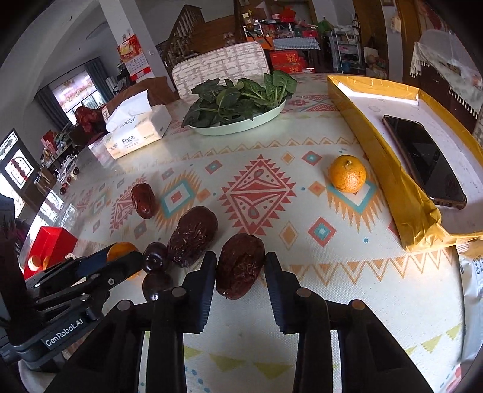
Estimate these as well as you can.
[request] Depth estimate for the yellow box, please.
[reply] About 10.5 centimeters
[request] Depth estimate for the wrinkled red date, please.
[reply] About 10.9 centimeters
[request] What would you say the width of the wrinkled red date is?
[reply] About 2.8 centimeters
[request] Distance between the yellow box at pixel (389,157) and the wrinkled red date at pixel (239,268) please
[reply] About 13.9 centimeters
